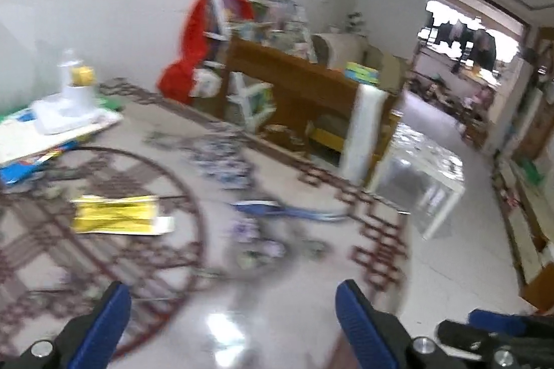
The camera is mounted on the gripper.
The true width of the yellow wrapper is 2.1 inches.
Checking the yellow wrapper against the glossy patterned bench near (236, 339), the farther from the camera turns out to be the yellow wrapper.
